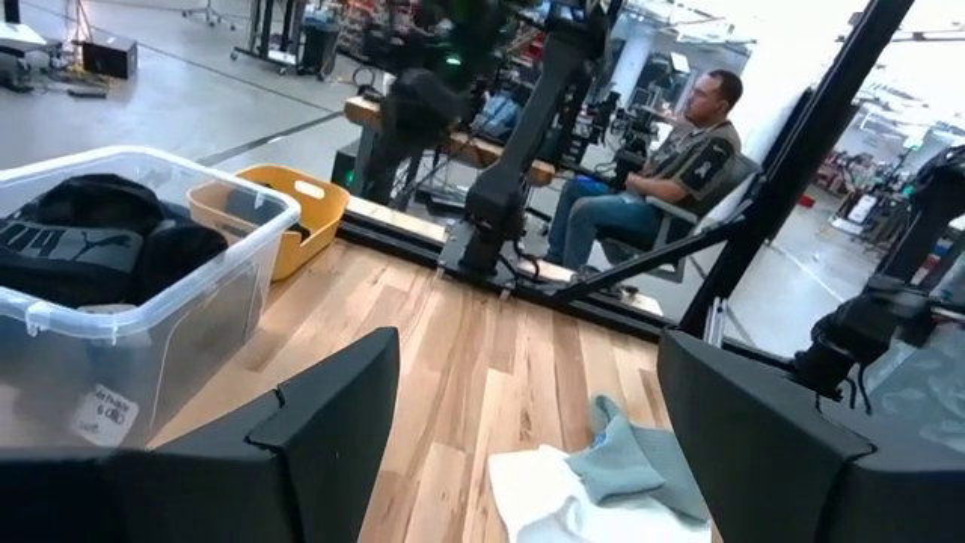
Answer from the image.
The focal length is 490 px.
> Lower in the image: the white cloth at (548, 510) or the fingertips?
In the image, the white cloth at (548, 510) appears lower than the fingertips.
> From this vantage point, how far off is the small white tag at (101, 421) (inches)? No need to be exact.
About 13 inches.
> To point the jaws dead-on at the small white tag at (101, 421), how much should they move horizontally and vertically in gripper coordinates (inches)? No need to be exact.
To center the small white tag at (101, 421) on the tool axis, the gripper moves 11 inches to the left and 6 inches down.
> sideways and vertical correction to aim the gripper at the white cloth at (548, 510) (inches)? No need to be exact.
Just 2 inches to the right and 11 inches down.
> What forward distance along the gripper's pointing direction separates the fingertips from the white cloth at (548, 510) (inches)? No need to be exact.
I'd say 9 inches.
